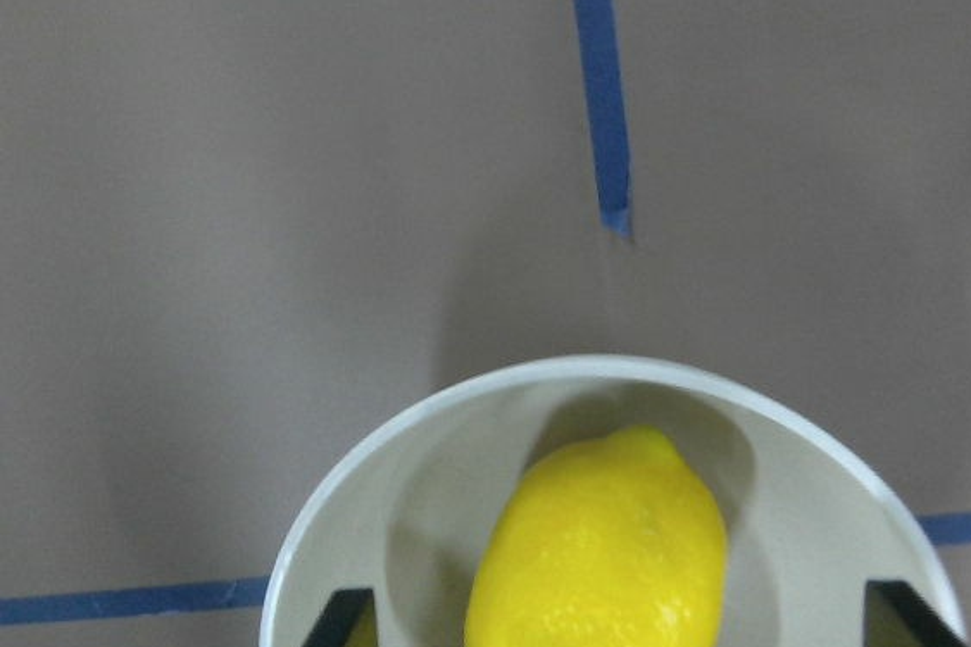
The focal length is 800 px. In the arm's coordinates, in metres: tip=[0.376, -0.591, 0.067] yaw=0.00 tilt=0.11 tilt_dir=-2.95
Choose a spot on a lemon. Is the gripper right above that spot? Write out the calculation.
Lemon: at (592, 625)
Spot straight below the gripper: (618, 558)
Offset right in the image ~ -0.006 m
Offset up in the image ~ -0.015 m
Image right, in the arm's axes = (cos(yaw), sin(yaw)) = (cos(0.00), sin(0.00)) = (1.000, 0.000)
Image up, in the arm's axes = (-sin(yaw), cos(yaw)) = (0.000, 1.000)
Move = offset right * image right + offset up * image up = -0.006 * (1.000, 0.000) + (-0.015) * (0.000, 1.000) = (-0.006, -0.015) m
Goal = tip + move = (0.376, -0.591) + (-0.006, -0.015) = (0.370, -0.606) m
Distance to move = sqrt((-0.006)**2 + (-0.015)**2) = 0.016 m
Lined up (within 0.02 m)? 0.016 < 0.02, so yes
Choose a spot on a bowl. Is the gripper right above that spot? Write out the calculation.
Bowl: at (400, 516)
Spot straight below the gripper: (618, 558)
Offset right in the image ~ -0.061 m
Offset up in the image ~ -0.006 m, ignoring height (the point only appears above the landing spot because of the viewpoint)
Image right, in the arm's axes = (cos(yaw), sin(yaw)) = (cos(0.00), sin(0.00)) = (1.000, 0.000)
Image up, in the arm's axes = (-sin(yaw), cos(yaw)) = (0.000, 1.000)
Move = offset right * image right + offset up * image up = -0.061 * (1.000, 0.000) + (-0.006) * (0.000, 1.000) = (-0.061, -0.006) m
Goal = tip + move = (0.376, -0.591) + (-0.061, -0.006) = (0.315, -0.597) m
Distance to move = sqrt((-0.061)**2 + (-0.006)**2) = 0.061 m
Lined up (within 0.02 m)? 0.061 >= 0.02, so no
